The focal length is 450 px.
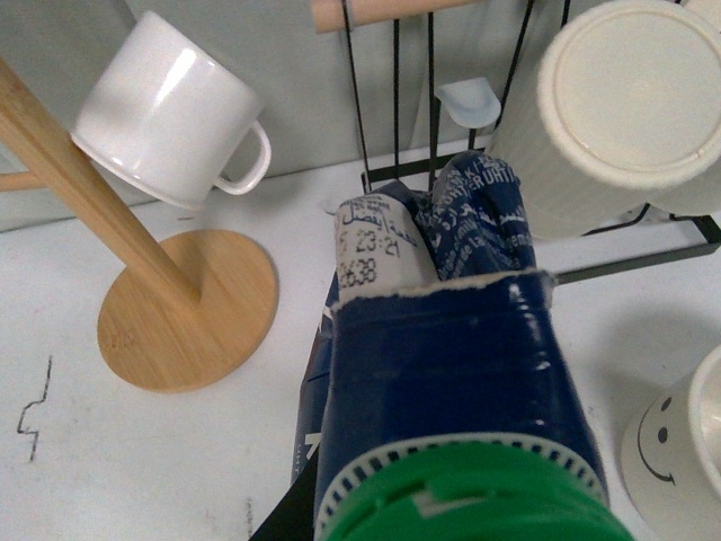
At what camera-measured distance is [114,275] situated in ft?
1.141

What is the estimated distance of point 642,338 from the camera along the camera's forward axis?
278 mm

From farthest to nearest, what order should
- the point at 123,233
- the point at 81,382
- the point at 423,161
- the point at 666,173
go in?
1. the point at 423,161
2. the point at 81,382
3. the point at 123,233
4. the point at 666,173

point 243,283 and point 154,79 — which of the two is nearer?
point 154,79

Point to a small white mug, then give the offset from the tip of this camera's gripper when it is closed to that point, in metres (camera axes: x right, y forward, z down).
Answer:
(175,107), offset (-0.090, 0.094, -0.096)

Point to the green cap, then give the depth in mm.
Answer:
(473,500), 51 mm

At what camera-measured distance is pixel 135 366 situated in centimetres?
29.0

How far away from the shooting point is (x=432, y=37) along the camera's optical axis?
9.89 inches

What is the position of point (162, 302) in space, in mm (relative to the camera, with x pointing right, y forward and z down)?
(-138, 314, 18)

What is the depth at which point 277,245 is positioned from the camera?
0.345m

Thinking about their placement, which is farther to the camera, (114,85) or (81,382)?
(81,382)

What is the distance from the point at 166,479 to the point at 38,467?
8.5 cm

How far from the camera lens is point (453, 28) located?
0.260 m

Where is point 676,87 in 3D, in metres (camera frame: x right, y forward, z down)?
(0.117, 0.164, -0.070)

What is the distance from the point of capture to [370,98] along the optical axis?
1.031 feet

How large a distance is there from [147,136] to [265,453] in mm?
184

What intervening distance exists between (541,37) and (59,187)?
10.93 inches

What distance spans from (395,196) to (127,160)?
0.562ft

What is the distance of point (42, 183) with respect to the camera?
7.83 inches
